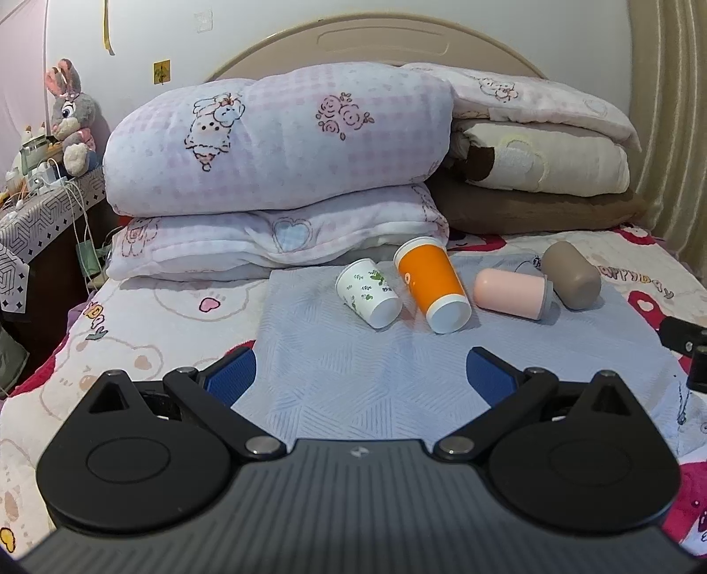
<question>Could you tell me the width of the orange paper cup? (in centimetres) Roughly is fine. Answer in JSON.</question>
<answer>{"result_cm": 7}</answer>
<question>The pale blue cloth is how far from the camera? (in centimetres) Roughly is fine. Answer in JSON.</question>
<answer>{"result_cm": 38}</answer>
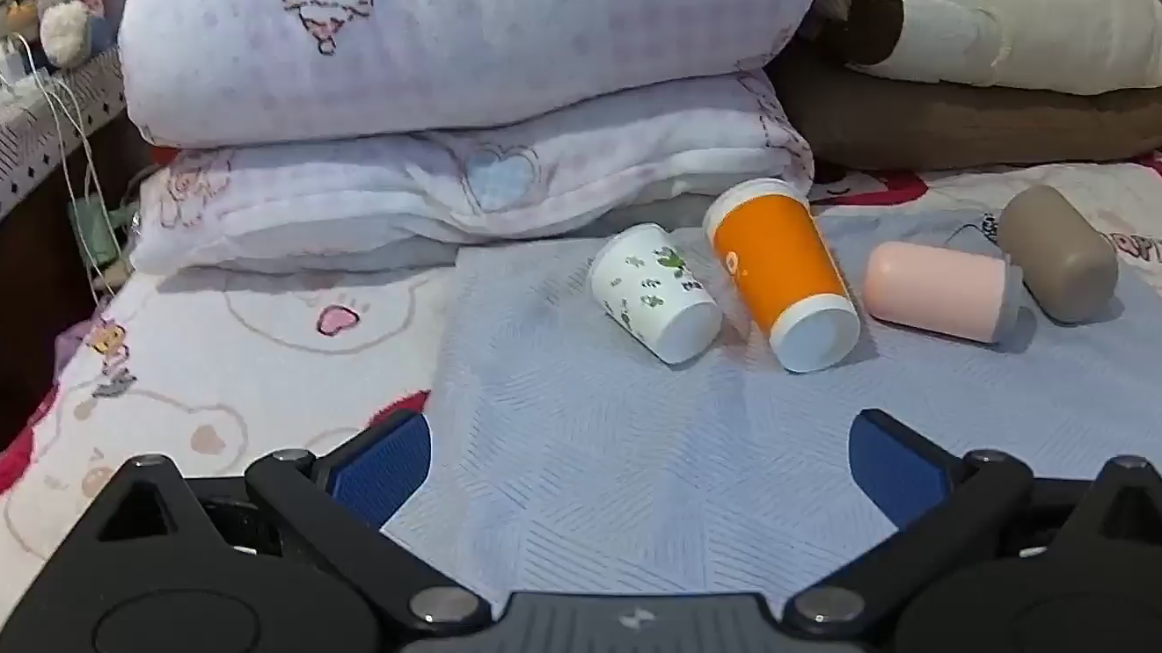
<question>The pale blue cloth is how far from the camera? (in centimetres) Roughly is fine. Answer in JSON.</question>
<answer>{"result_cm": 38}</answer>
